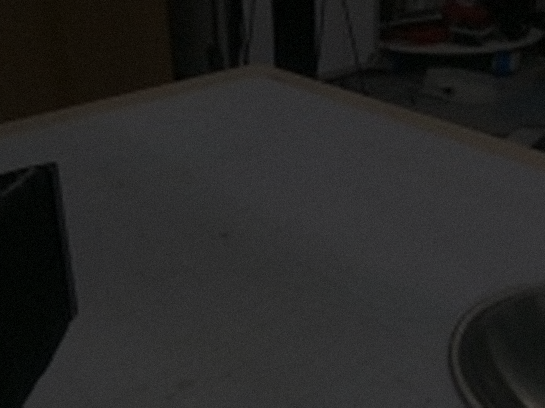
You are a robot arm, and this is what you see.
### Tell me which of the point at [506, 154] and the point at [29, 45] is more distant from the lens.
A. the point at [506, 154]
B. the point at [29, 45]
B. the point at [29, 45]

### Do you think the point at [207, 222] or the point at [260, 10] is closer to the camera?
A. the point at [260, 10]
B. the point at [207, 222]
B. the point at [207, 222]

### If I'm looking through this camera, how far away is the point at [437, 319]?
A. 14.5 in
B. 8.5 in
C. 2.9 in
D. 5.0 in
A. 14.5 in

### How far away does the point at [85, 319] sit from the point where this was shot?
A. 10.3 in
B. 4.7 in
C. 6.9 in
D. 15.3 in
D. 15.3 in

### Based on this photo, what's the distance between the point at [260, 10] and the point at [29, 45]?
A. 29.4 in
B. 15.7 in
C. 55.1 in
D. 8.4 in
A. 29.4 in

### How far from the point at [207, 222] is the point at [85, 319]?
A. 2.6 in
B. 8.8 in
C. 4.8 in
C. 4.8 in

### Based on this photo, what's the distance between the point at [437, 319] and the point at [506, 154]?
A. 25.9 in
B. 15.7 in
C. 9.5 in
C. 9.5 in

